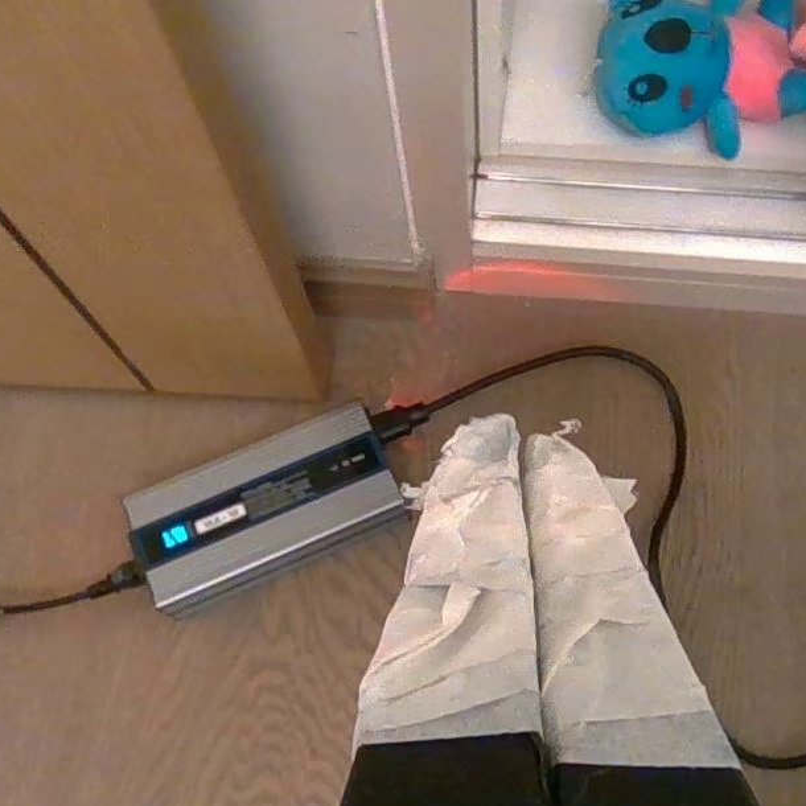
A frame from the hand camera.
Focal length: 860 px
Two claims: the grey power adapter is to the left of the teal-blue toy, or the grey power adapter is to the right of the teal-blue toy, from the camera's view. Which direction appears in the false claim: left or right?
=> right
Scrolling through this picture from its upper end, which of the grey power adapter or the teal-blue toy do you come across first?
=> the teal-blue toy
If x runs from the photo's left edge rightward, is the grey power adapter's x minus the teal-blue toy's x positive?
=> no
